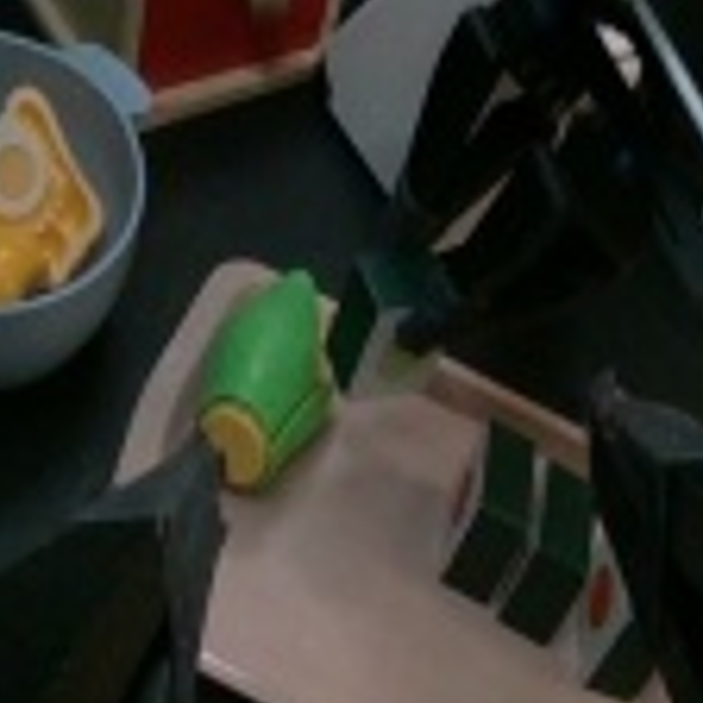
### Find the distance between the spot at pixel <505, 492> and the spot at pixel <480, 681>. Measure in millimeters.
51 mm.

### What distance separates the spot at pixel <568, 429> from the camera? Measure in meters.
0.42 m.

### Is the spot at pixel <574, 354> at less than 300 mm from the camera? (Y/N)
N.

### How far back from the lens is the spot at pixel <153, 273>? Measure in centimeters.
42 cm.

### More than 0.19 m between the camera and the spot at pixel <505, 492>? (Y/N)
Y.

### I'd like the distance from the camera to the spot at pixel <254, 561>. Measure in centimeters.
35 cm.

